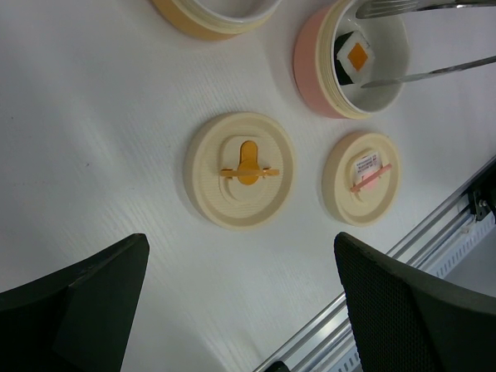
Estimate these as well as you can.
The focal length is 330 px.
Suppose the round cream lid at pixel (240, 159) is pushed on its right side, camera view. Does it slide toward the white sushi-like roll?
No.
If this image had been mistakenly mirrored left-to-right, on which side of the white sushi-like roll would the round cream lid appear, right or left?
Right.
